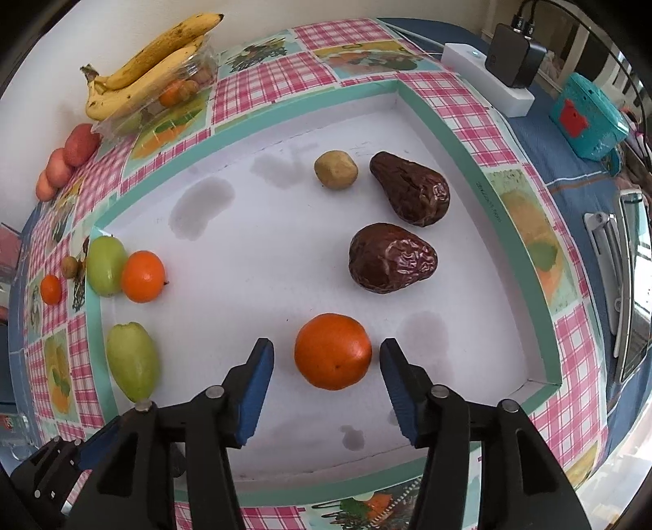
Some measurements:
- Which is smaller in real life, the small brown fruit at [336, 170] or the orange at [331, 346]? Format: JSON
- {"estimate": "small brown fruit"}
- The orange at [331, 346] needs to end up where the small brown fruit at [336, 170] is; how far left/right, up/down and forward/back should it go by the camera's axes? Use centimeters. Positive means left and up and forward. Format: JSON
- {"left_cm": -0.4, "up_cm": 9.1, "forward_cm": 2.9}
